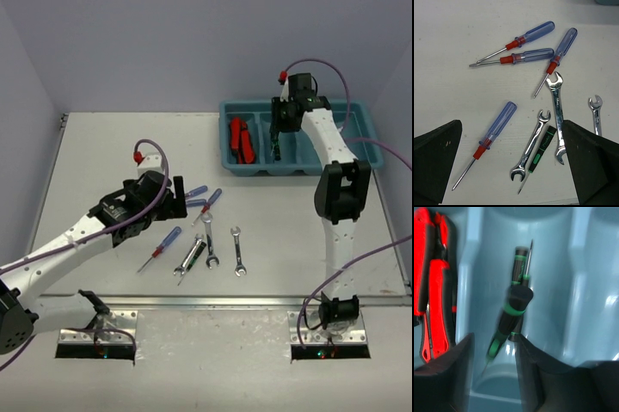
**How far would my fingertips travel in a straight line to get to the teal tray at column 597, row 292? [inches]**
approx. 6.4 in

